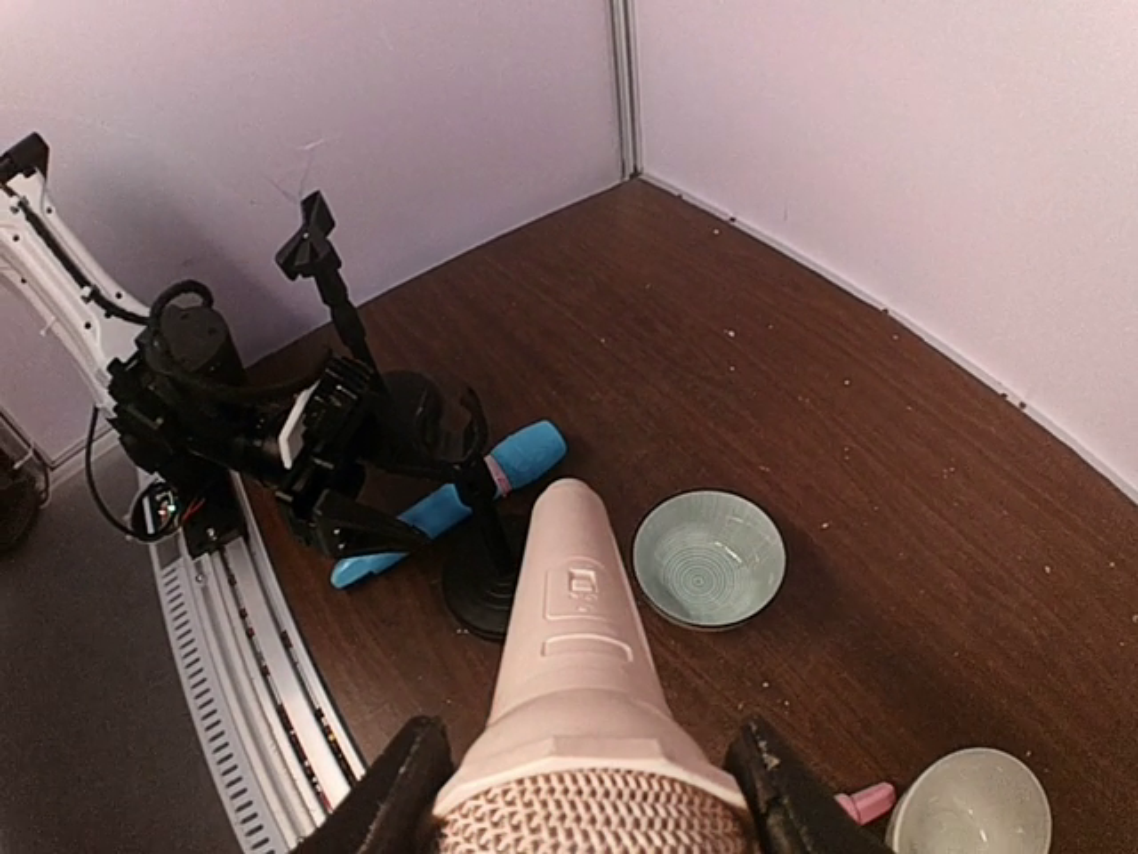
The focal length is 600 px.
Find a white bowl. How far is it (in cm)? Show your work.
Pixel: (708, 552)
Endpoints: (633, 559), (785, 559)
Apparent size = 785 - 633 = 152 px
Physical size ~ 10.9 cm
Distance = focal length * physical size / apparent size = 600 * 10.9 / 152 = 43.0 cm
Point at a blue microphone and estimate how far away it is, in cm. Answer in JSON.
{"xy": [530, 452], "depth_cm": 51.6}
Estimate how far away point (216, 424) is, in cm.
34.5
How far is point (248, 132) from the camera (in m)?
0.578
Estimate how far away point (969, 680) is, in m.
0.373
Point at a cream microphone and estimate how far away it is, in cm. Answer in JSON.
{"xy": [582, 765], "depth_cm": 6.5}
